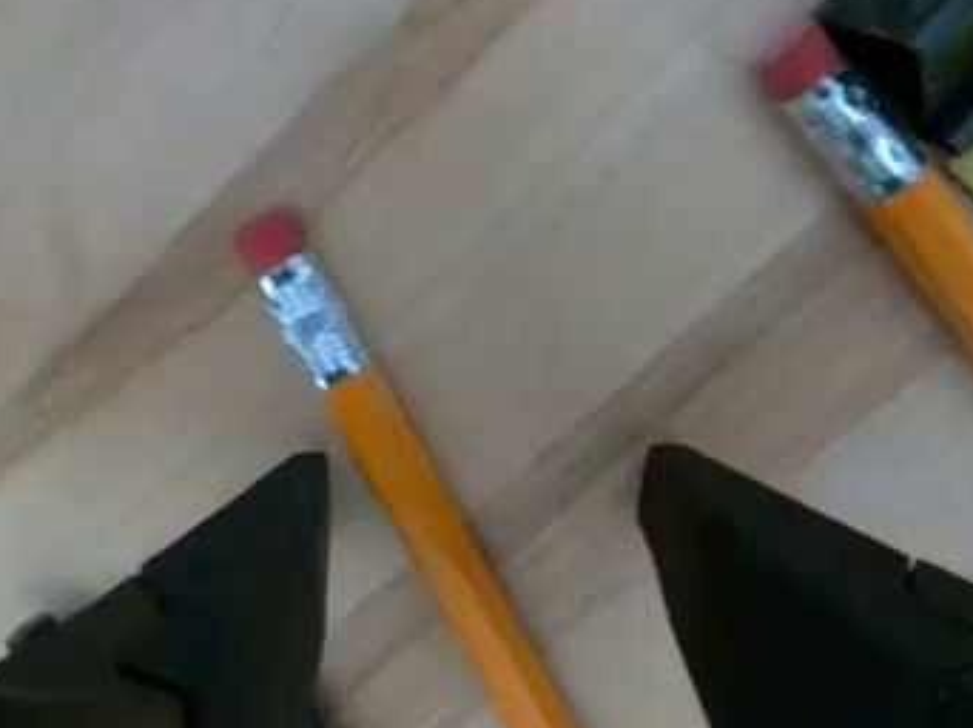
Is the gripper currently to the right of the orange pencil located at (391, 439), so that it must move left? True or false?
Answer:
true
